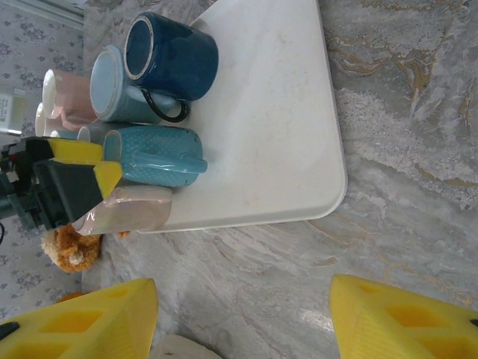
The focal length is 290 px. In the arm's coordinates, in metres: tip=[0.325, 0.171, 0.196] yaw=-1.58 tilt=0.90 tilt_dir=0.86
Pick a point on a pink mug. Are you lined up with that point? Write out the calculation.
Pink mug: at (127, 209)
Where the gripper would land if lowered vertically: (405, 238)
Offset right in the picture: about -0.310 m
Offset up in the picture: about 0.025 m
Picture right, in the arm's axes = (cos(yaw), sin(yaw)) = (cos(-1.58), sin(-1.58)) = (-0.009, -1.000)
Picture up, in the arm's axes = (-sin(yaw), cos(yaw)) = (1.000, -0.009)
Move = offset right * picture right + offset up * picture up = -0.310 * (-0.009, -1.000) + 0.025 * (1.000, -0.009) = (0.028, 0.310) m
Goal = tip + move = (0.325, 0.171) + (0.028, 0.310) = (0.353, 0.481) m
Distance to move = sqrt(0.028^2 + 0.310^2) = 0.311 m
Lined up (within 0.02 m)? 0.311 >= 0.02, so no
